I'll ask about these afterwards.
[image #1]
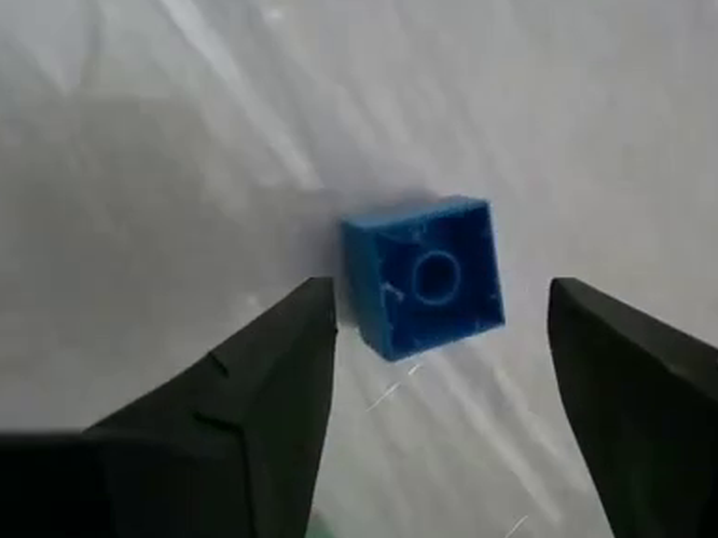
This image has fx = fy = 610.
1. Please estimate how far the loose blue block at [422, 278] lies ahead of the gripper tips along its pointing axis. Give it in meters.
In the gripper's forward direction, the gap from the tips to the loose blue block at [422, 278] measures 0.036 m.
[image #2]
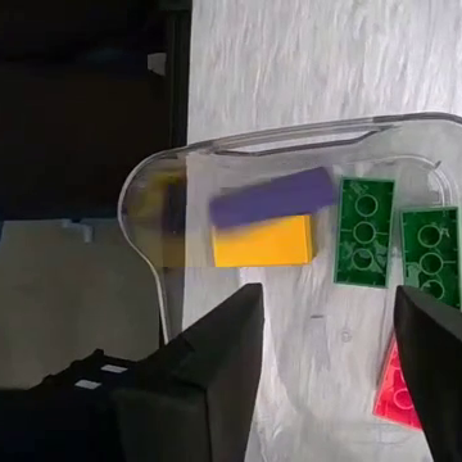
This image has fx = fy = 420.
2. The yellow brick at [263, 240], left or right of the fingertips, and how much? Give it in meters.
Lining my fingers up with the yellow brick at [263, 240] takes a sideways move of 0.028 m left.
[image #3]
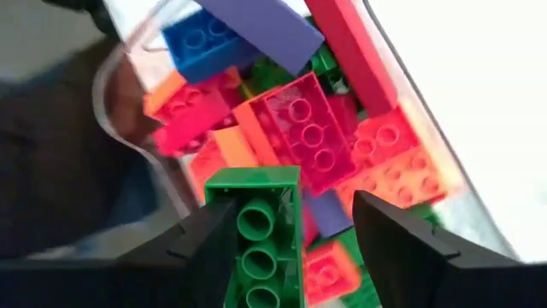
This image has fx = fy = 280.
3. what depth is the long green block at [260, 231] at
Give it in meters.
Looking through the camera, the long green block at [260, 231] is about 0.097 m away.
